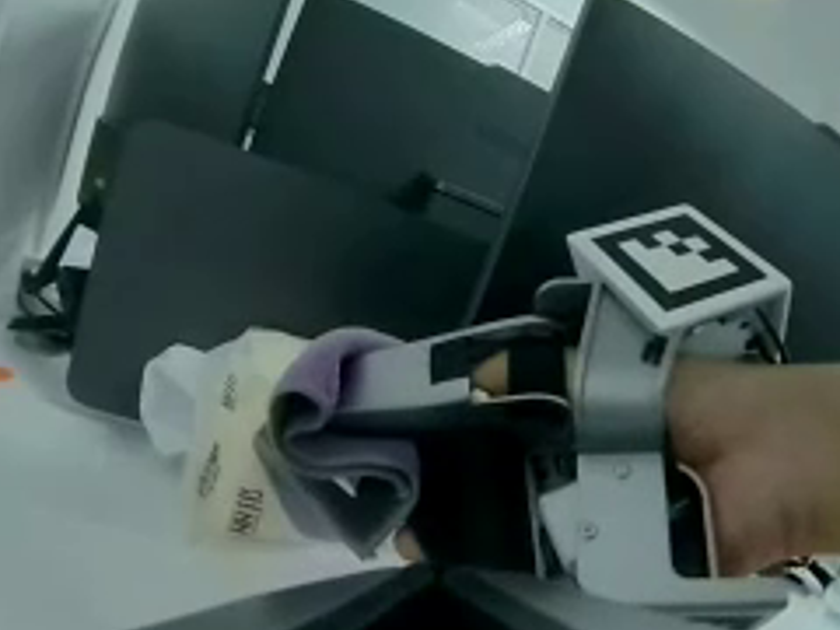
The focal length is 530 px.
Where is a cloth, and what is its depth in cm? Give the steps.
Pixel: (344, 488)
Edges: (316, 341), (355, 548)
Size in pixels = sqrt((355 - 316)^2 + (548 - 341)^2) = 211 px
Actual size: about 8.2 cm
Distance from the camera = focal length * actual size / size in pixels = 530 * 8.2 / 211 = 20.6 cm
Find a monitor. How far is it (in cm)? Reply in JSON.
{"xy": [656, 124], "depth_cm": 32.1}
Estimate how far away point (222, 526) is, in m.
0.339
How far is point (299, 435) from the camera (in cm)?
18.9
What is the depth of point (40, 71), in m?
0.617
